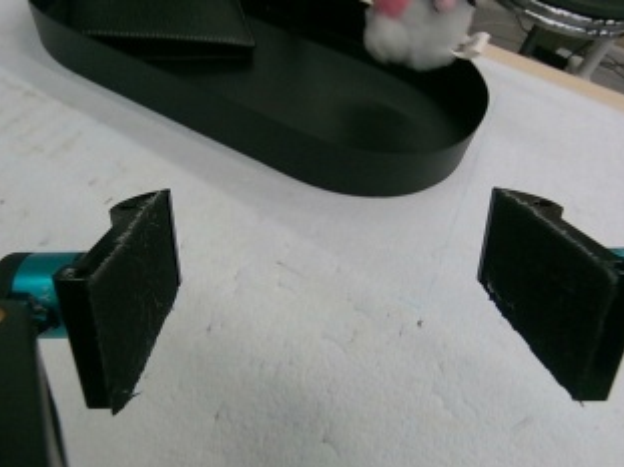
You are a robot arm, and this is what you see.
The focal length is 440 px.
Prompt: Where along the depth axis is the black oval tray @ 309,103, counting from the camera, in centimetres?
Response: The black oval tray @ 309,103 sits about 27.0 centimeters away.

